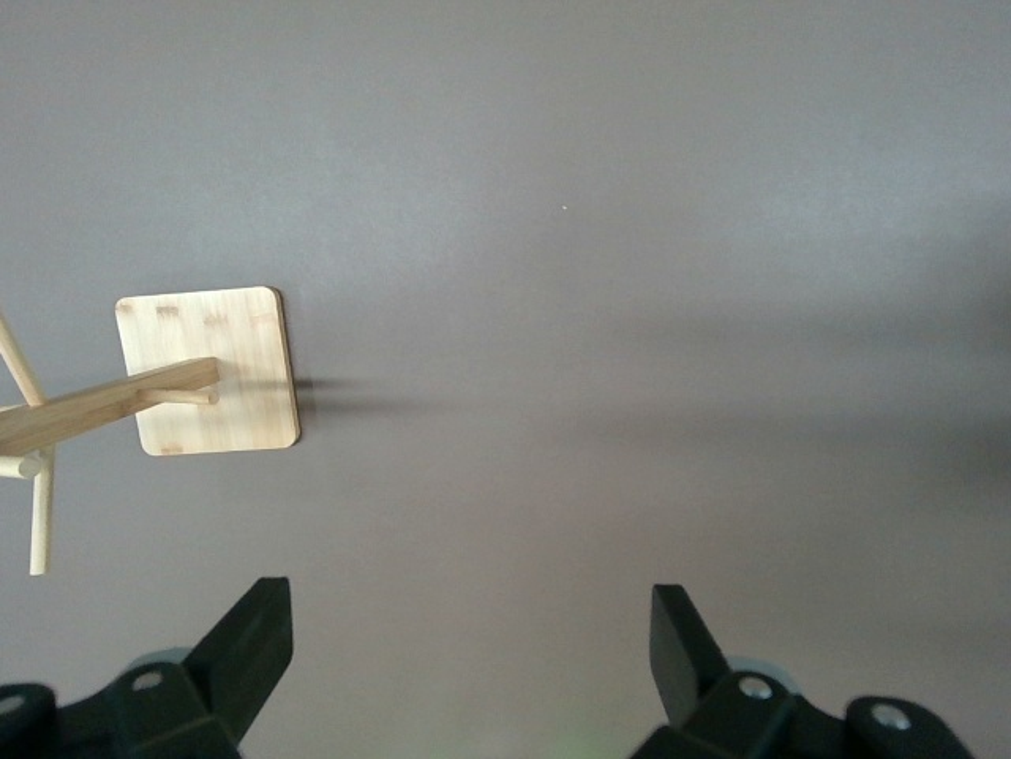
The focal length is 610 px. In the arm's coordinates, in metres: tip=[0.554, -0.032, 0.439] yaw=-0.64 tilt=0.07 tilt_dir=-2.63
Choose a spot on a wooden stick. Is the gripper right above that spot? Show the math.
Wooden stick: pixel (29, 427)
Spot straight below the gripper: (513, 380)
Offset right in the image ≈ -0.286 m
Offset up in the image ≈ 0.011 m, after correcting for the viewing angle (in raw pixels, the point is below the landing spot)
Image right, in the arm's axes = (cos(yaw), sin(yaw)) = (cos(-0.64), sin(-0.64)) = (0.802, -0.597)
Image up, in the arm's axes = (-sin(yaw), cos(yaw)) = (0.597, 0.802)
Move = offset right × image right + offset up × image up = -0.286 × (0.802, -0.597) + 0.011 × (0.597, 0.802) = (-0.223, 0.180) m
New position = tip + move = (0.554, -0.032) + (-0.223, 0.180) = (0.331, 0.148) m
Length of the move = √((-0.223)² + 0.180²) = 0.287 m
Lined up (within 0.02 m)? 0.287 ≥ 0.02, so no
